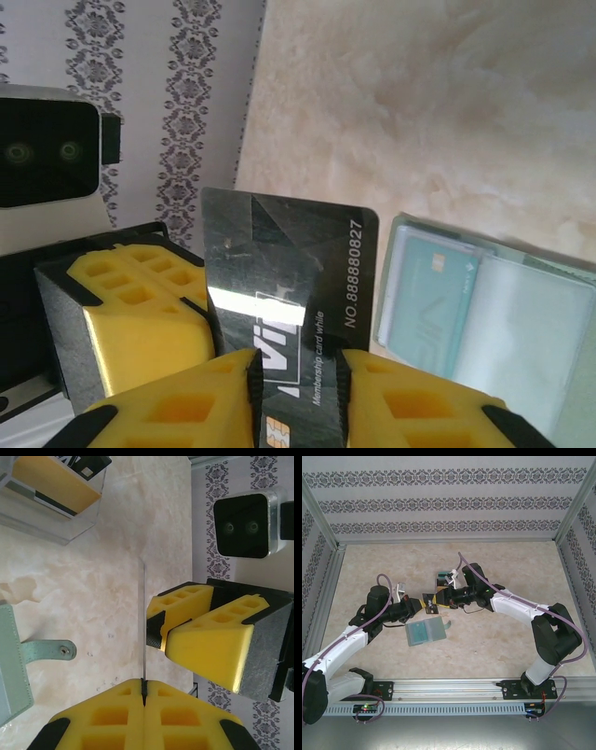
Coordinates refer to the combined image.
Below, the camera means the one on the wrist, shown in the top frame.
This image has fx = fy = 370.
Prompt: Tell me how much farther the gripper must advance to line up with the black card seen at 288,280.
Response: 0.5 in from the fingertips.

